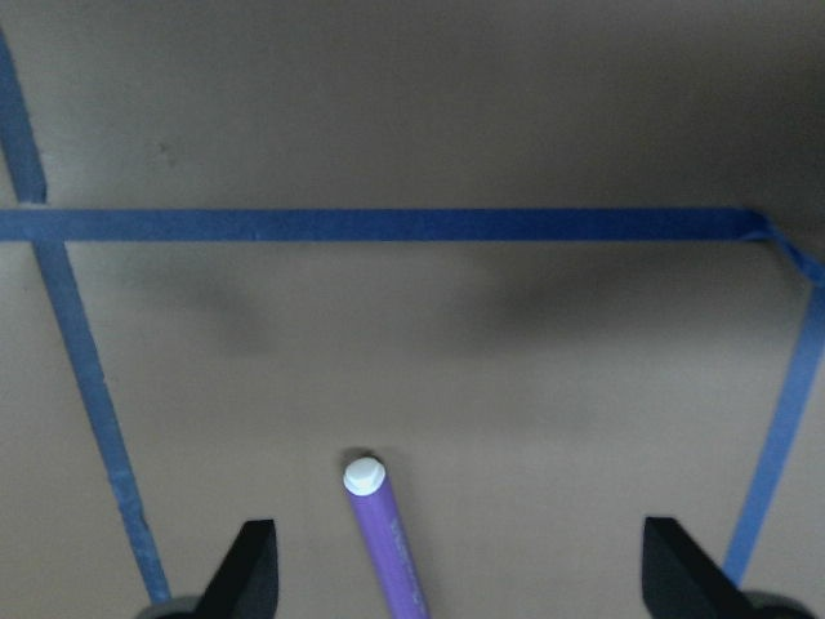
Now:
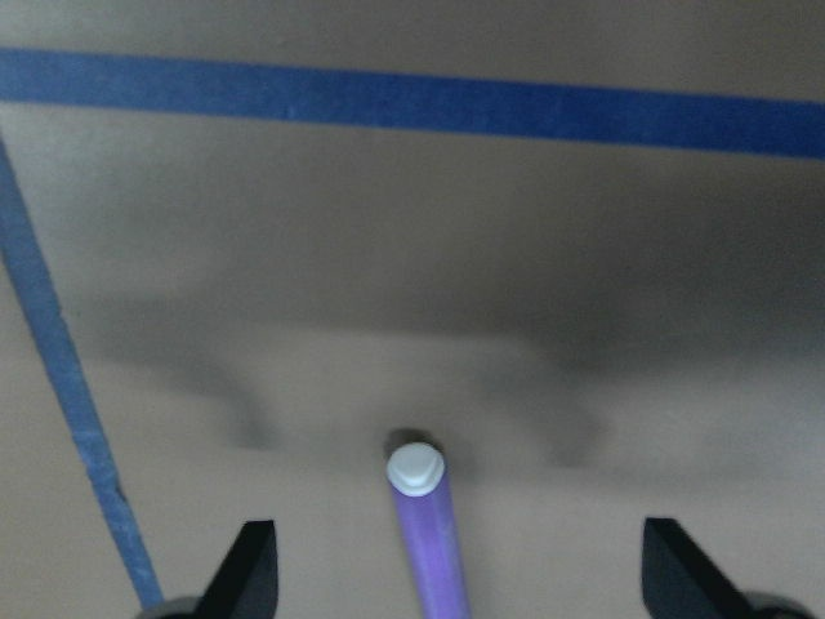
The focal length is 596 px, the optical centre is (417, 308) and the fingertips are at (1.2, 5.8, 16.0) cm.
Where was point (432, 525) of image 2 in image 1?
[382, 521]
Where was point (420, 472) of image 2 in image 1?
[367, 477]
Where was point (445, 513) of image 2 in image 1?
[391, 510]
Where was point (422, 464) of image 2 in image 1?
[367, 471]
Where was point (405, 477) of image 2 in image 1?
[357, 483]
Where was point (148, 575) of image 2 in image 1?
[165, 596]
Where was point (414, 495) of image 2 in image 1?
[365, 495]
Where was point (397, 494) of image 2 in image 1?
[352, 496]
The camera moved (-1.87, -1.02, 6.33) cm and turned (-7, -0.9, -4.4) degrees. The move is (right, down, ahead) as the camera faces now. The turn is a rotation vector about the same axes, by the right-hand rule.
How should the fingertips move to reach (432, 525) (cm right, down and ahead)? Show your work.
Same point in image 1: (382, 521)
Lens distortion: small
Without the rotation = (382, 521) rotated by (7, 0.9, 4.4) degrees = (380, 439)
Parallax in y = 439 - 525 = -86 px
Pixels from centre = 439 - 308 = 131 px
Depth = (focal length * move down - pixels from centre * move ahead) / parallax = (596 * (-1.02) - 131 * 6.33) / (-86) = (-607.92 - 829.23) / (-86) = -1437.15 / (-86) = 16.7 cm
Right of the camera = (x - centre x) * depth / focal length = (432 - 417) * 16.7 / 596 = 0.4 cm
Down from the camera = (y - centre y) * depth / focal length = (525 - 308) * 16.7 / 596 = 6.1 cm
Offset = (right, down, depth) - fingertips = (0.4, 6.1, 16.7) - (1.2, 5.8, 16.0) = (-0.8, 0.3, 0.7) cm
Between the fingers? maybe
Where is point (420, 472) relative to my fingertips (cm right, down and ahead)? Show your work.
Same point in image 1: (367, 477)
Lens distortion: small
Without the rotation = (367, 477) rotated by (7, 0.9, 4.4) degrees = (368, 397)
Parallax in y = 397 - 472 = -75 px
Pixels from centre = 397 - 308 = 89 px
Depth = (focal length * move down - pixels from centre * move ahead) / parallax = (596 * (-1.02) - 89 * 6.33) / (-75) = (-607.92 - 563.37) / (-75) = -1171.29 / (-75) = 15.6 cm
Right of the camera = (x - centre x) * depth / focal length = (420 - 417) * 15.6 / 596 = 0.1 cm
Down from the camera = (y - centre y) * depth / focal length = (472 - 308) * 15.6 / 596 = 4.3 cm
Offset = (right, down, depth) - fingertips = (0.1, 4.3, 15.6) - (1.2, 5.8, 16.0) = (-1.1, -1.5, -0.4) cm
Between the fingers? maybe
